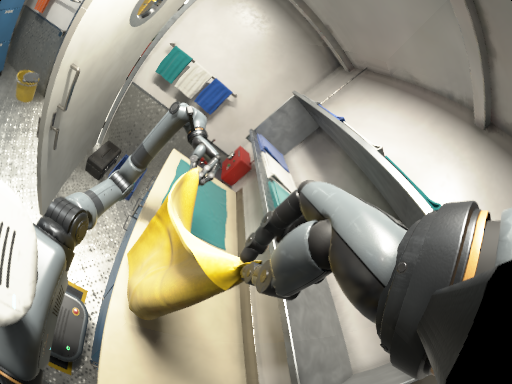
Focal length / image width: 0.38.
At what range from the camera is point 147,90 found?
4.620 feet

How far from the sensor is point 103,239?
1.194 m

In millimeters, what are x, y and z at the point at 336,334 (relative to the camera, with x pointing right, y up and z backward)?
(235, -416, -419)

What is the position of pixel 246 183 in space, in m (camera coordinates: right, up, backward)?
(-0.072, 0.064, -1.446)

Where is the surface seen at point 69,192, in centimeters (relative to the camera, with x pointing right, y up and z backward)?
(-160.6, -0.4, -110.2)

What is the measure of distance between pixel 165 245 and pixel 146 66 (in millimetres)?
1662

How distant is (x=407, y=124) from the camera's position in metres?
0.655

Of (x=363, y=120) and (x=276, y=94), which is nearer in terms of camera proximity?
(x=363, y=120)

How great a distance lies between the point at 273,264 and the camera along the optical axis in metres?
0.099

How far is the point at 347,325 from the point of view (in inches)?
18.06

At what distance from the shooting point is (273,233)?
16.1 cm

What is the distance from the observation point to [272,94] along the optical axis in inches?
62.59

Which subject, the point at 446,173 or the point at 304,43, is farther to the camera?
the point at 304,43

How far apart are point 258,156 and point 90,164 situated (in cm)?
159.8

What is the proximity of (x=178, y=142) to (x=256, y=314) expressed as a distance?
1680 millimetres

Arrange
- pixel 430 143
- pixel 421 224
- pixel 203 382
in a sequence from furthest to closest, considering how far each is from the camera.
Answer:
pixel 430 143 > pixel 203 382 > pixel 421 224

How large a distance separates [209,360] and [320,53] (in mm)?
2185

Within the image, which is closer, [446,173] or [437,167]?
[446,173]

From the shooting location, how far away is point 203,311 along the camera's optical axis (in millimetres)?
653

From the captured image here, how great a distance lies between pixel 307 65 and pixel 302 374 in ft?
6.342

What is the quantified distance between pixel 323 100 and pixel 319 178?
76.2cm

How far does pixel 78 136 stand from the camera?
3.178 ft

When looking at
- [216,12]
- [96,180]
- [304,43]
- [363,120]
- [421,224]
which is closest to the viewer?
[421,224]
